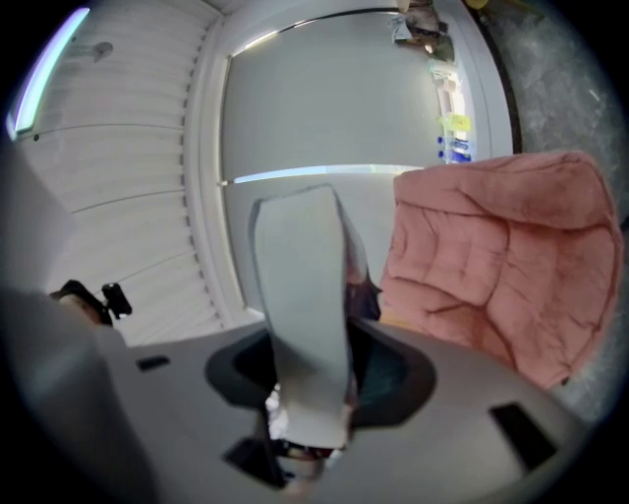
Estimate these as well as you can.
How much farther from the camera is the spot at pixel (221, 235) than the spot at pixel (333, 140)?
1. 47 centimetres
2. 67 centimetres
3. 97 centimetres
Answer:
2
Looking at this photo, is the spot at pixel (227, 195) or the spot at pixel (244, 141) farther from where the picture was taken?
1. the spot at pixel (227, 195)
2. the spot at pixel (244, 141)
Answer:
1
Which lies at a shorter distance from the camera: the spot at pixel (264, 157) or the spot at pixel (219, 169)?
1. the spot at pixel (264, 157)
2. the spot at pixel (219, 169)
Answer:
1
Does the spot at pixel (202, 314) lie beyond 70 centimetres of the camera?
1. Yes
2. No
Answer:
1
